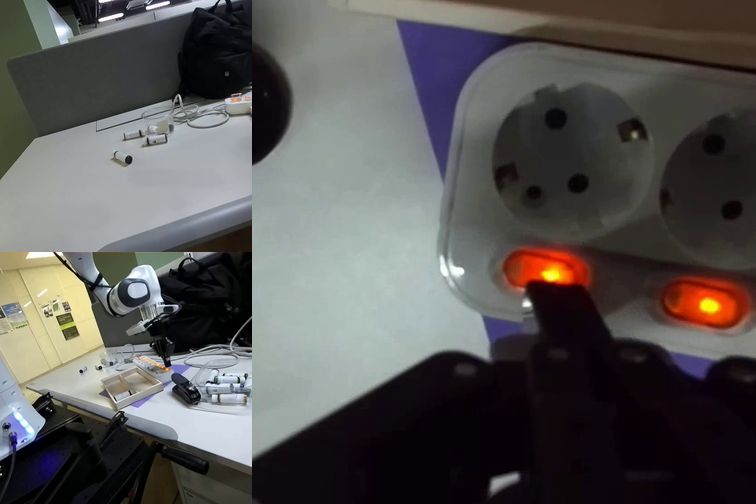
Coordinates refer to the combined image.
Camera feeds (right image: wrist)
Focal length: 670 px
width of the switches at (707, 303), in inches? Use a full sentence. The real-world width of the switches at (707, 303) is close to 0.5 inches.
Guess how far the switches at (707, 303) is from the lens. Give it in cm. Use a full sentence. The switches at (707, 303) appears at a camera distance of 17.3 centimeters.
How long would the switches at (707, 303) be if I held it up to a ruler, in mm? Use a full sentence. Along its longest axis, the switches at (707, 303) measures 23 millimeters.
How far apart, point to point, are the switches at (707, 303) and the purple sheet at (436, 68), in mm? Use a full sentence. The Euclidean distance from the switches at (707, 303) to the purple sheet at (436, 68) measures 104 millimeters.
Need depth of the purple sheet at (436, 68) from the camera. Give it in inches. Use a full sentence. The range from the camera to the purple sheet at (436, 68) is 8.0 inches.
